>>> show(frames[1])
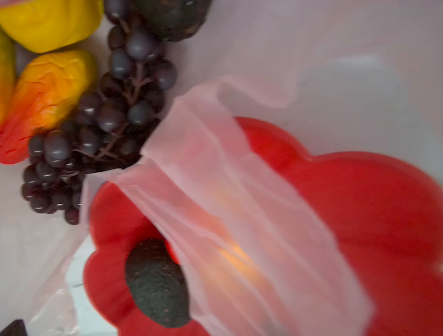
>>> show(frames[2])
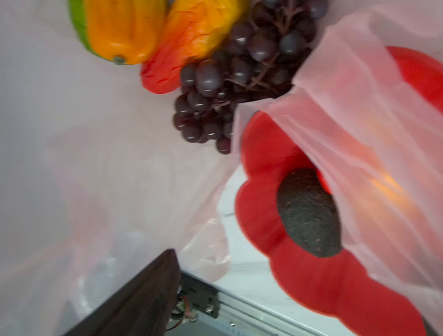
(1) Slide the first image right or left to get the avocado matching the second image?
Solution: right
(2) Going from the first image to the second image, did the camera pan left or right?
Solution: left
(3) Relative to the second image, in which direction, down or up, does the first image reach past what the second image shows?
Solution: up
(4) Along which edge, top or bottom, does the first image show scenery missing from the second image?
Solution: top
